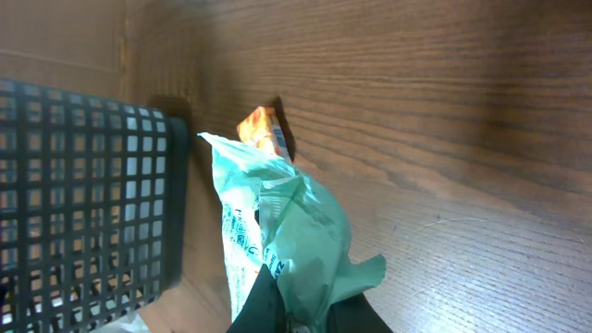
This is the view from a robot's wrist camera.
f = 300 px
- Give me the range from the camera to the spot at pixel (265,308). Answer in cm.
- Approximately 6.3 cm.
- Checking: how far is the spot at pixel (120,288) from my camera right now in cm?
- 47.0 cm.
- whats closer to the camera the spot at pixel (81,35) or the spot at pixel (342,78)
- The spot at pixel (342,78) is in front.
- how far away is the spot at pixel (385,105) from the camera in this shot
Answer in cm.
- It's about 26.7 cm away.
